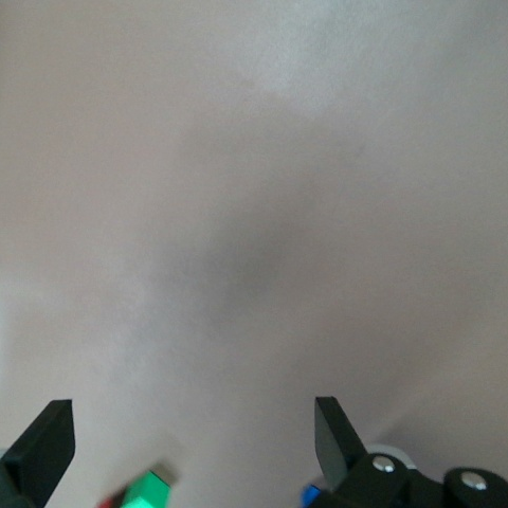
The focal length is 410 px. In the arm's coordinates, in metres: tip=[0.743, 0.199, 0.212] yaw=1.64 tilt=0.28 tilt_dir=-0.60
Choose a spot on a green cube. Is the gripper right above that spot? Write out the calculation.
Green cube: at (150, 491)
Spot straight below the gripper: (249, 242)
Gap right in the picture ≈ -0.107 m
Gap up in the picture ≈ -0.293 m
Picture right, in the arm's axes = (cos(yaw), sin(yaw)) = (cos(1.64), sin(1.64)) = (-0.069, 0.998)
Picture up, in the arm's axes = (-sin(yaw), cos(yaw)) = (-0.998, -0.069)
Move = gap right · picture right + gap up · picture up = -0.107 · (-0.069, 0.998) + (-0.293) · (-0.998, -0.069) = (0.300, -0.087) m
Target = tip + move = (0.743, 0.199) + (0.300, -0.087) = (1.043, 0.112) m
Distance to move = √(0.300² + (-0.087)²) = 0.312 m
Lined up (within 0.02 m)? 0.312 ≥ 0.02, so no
